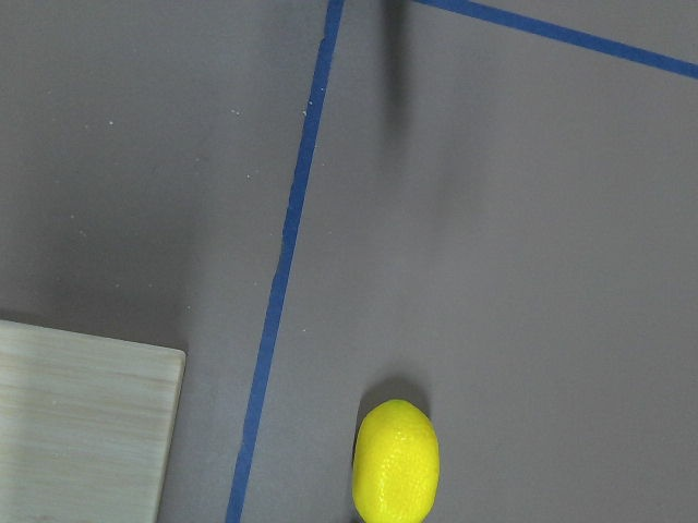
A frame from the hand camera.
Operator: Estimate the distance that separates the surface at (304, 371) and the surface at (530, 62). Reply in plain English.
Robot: Estimated: 10.4 inches.
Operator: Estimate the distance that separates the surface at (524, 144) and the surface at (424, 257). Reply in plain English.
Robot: Estimated: 4.2 inches.
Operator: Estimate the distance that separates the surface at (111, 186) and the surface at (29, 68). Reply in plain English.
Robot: Estimated: 3.5 inches.
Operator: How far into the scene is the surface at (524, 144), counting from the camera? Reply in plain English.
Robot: I'd estimate 13.9 inches.
